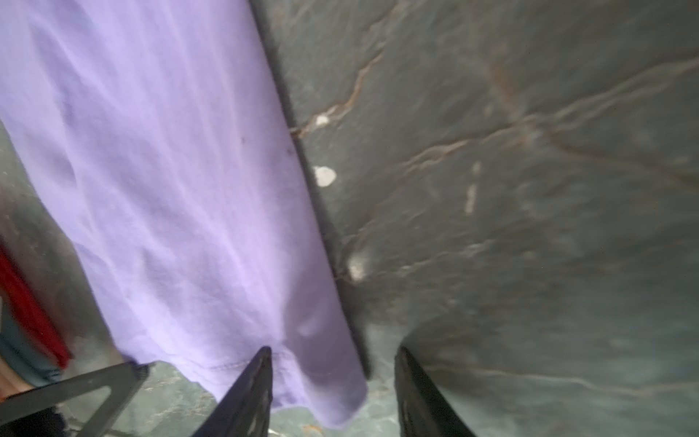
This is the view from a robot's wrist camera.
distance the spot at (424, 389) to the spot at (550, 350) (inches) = 1.5
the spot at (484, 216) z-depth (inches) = 2.7
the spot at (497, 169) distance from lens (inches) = 2.5
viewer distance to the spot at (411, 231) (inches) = 3.1
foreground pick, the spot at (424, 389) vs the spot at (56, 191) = spot at (424, 389)
